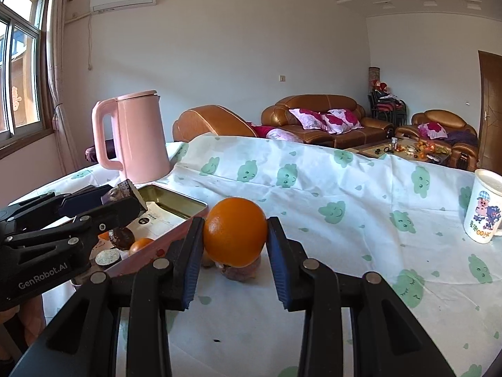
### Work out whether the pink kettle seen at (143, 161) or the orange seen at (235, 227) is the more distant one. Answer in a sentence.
The pink kettle is the more distant one.

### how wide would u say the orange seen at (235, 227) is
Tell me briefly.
Roughly 33 millimetres.

